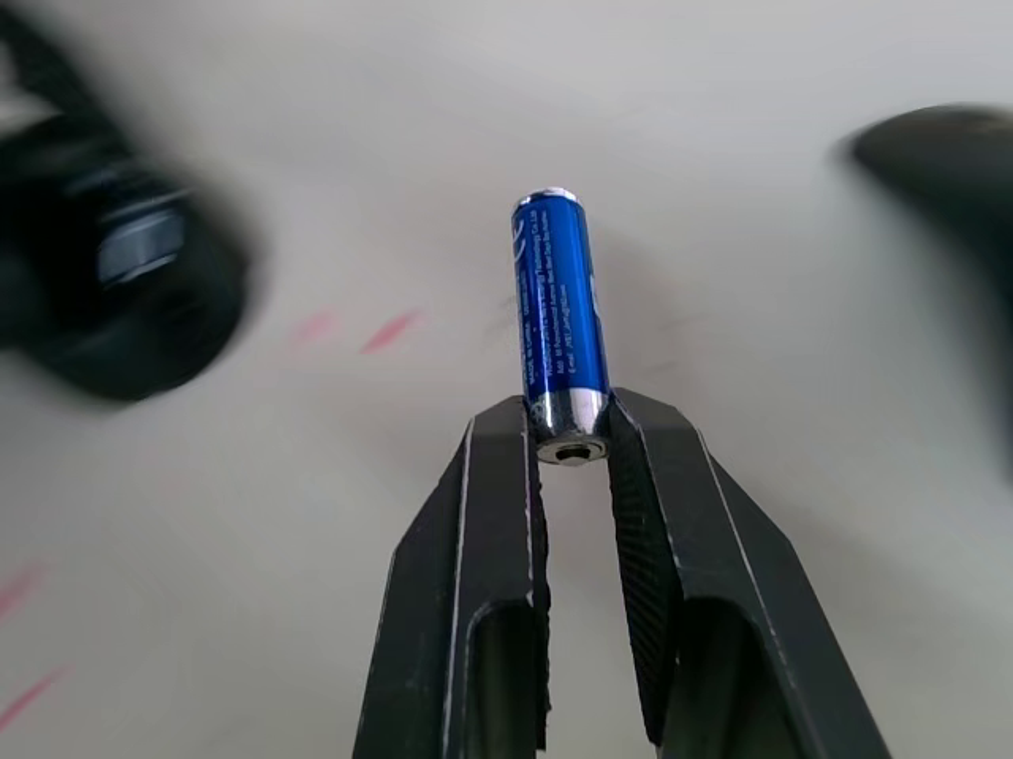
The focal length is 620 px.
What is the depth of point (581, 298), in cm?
10.5
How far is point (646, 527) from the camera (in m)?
0.07
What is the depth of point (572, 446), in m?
0.09
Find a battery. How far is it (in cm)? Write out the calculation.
Position in the image: (557, 301)
Edge pixels: (520, 330), (598, 323)
Size in the image = √((598 − 520)² + (330 − 323)²) = 78 px
Real size ≈ 1.3 cm
Depth = focal length × real size ÷ size in the image = 620 × 1.3 ÷ 78 = 10.3 cm
